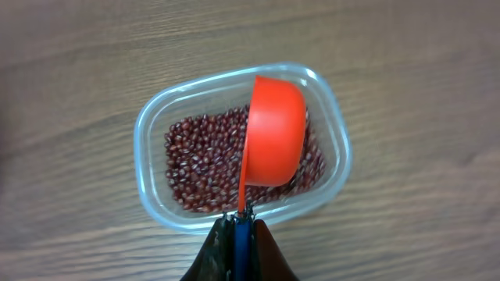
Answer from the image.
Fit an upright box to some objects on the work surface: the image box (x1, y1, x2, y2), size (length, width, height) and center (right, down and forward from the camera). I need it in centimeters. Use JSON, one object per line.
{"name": "clear plastic container", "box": [134, 62, 352, 234], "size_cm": [15.7, 11.9, 7.5], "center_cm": [-0.6, 1.1, 22.2]}

